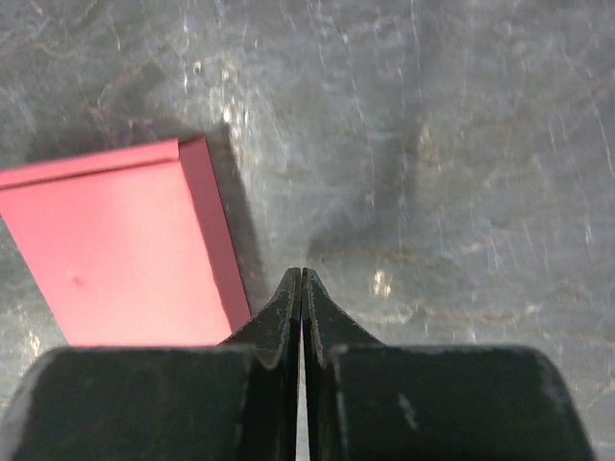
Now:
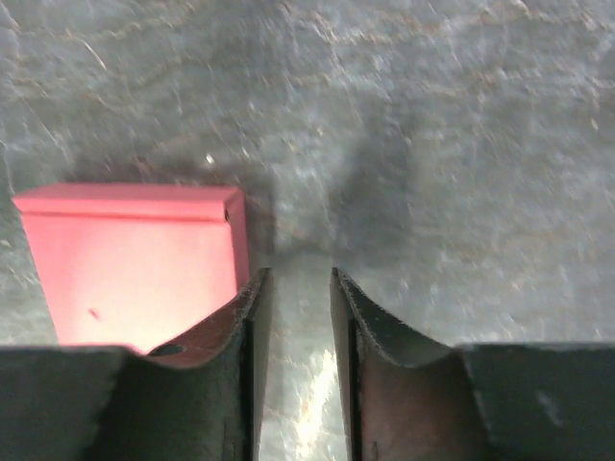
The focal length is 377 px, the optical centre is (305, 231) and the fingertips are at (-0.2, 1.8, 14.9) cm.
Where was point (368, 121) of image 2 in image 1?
[301, 23]
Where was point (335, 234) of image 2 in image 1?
[290, 153]
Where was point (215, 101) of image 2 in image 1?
[150, 29]
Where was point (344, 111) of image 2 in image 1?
[275, 17]
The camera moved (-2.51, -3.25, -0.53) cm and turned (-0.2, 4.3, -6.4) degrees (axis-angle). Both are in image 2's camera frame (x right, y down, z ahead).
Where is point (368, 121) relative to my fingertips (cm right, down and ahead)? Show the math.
Same point in image 1: (301, 23)
Lens distortion: small
With the camera's turn undone = (301, 23) rotated by (0.2, -4.3, 6.4) degrees = (296, 20)
Disparity in y = 20 - 121 = -101 px
Pixels from centre = 20 - 231 = -211 px
Depth = (focal length * move down - pixels from centre * move ahead) / disparity = (377 * (-3.25) - (-211) * (-0.53)) / (-101) = (-1225.25 - 111.83) / (-101) = -1337.08 / (-101) = 13.2 cm
Right of the camera = (x - centre x) * depth / focal length = (368 - 305) * 13.2 / 377 = 2.2 cm
Down from the camera = (y - centre y) * depth / focal length = (121 - 231) * 13.2 / 377 = -3.9 cm
From the fingertips = (right, down, depth) - fingertips = (2.2, -3.9, 13.2) - (-0.2, 1.8, 14.9) = (2.4, -5.7, -1.7) cm
Between the fingers? no
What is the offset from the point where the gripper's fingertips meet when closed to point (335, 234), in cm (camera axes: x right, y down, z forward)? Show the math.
Same point in image 1: (290, 153)
Lens distortion: small
With the camera's turn undone = (290, 153) rotated by (0.2, -4.3, 6.4) degrees = (271, 148)
Disparity in y = 148 - 234 = -86 px
Pixels from centre = 148 - 231 = -83 px
Depth = (focal length * move down - pixels from centre * move ahead) / disparity = (377 * (-3.25) - (-83) * (-0.53)) / (-86) = (-1225.25 - 43.99) / (-86) = -1269.24 / (-86) = 14.8 cm
Right of the camera = (x - centre x) * depth / focal length = (335 - 305) * 14.8 / 377 = 1.2 cm
Down from the camera = (y - centre y) * depth / focal length = (234 - 231) * 14.8 / 377 = 0.1 cm
From the fingertips = (right, down, depth) - fingertips = (1.2, 0.1, 14.8) - (-0.2, 1.8, 14.9) = (1.4, -1.7, -0.1) cm
Between the fingers? maybe
